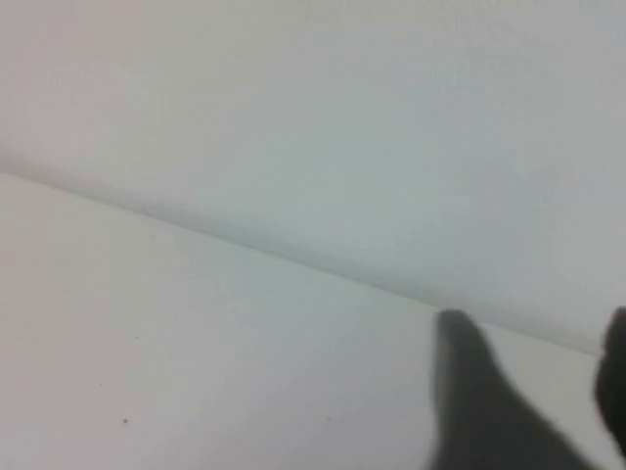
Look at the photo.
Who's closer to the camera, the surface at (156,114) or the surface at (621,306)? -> surface at (621,306)
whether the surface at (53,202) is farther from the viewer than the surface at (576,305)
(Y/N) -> Y.
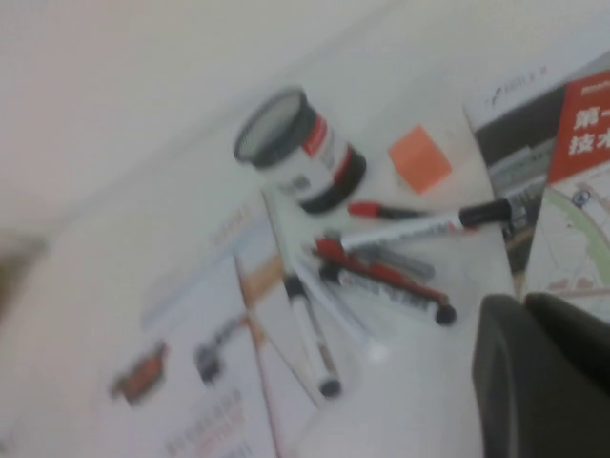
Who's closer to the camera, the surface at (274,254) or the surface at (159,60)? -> surface at (274,254)
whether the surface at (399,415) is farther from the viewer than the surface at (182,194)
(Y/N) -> N.
